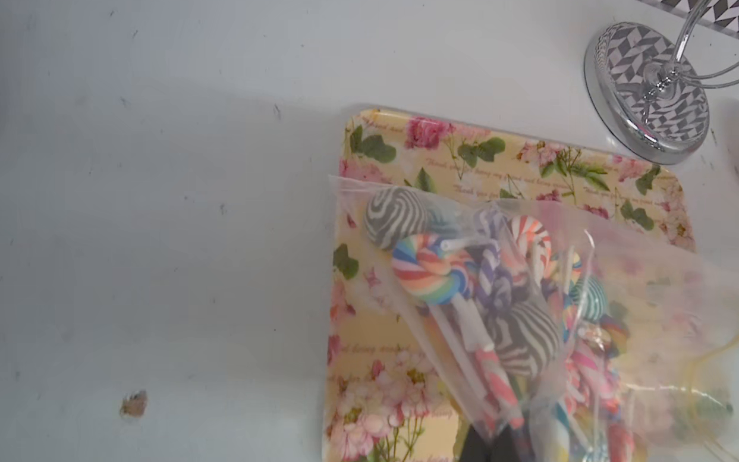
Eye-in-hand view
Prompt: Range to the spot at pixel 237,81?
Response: It's about 28.8 cm away.

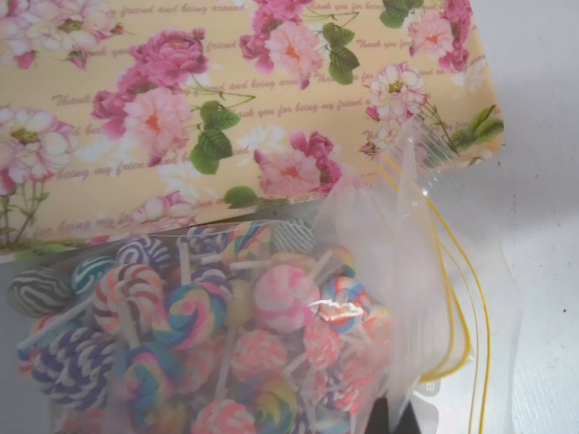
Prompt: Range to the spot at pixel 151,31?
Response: It's about 20.5 cm away.

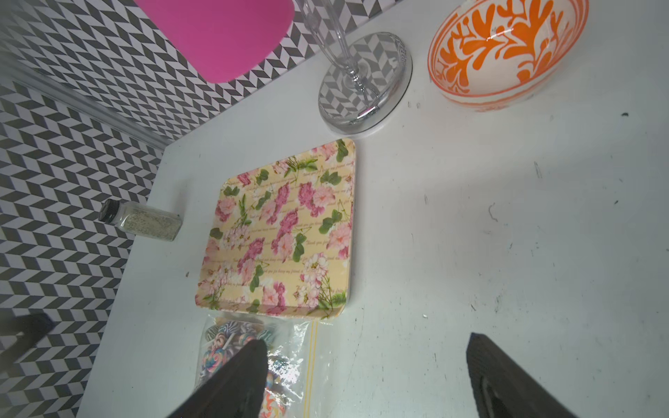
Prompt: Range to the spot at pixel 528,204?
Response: It's about 19.3 cm away.

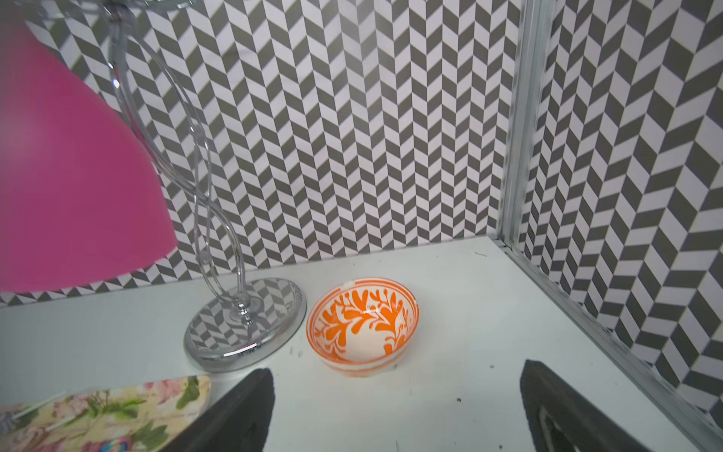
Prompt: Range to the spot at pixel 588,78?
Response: It's about 32.3 cm away.

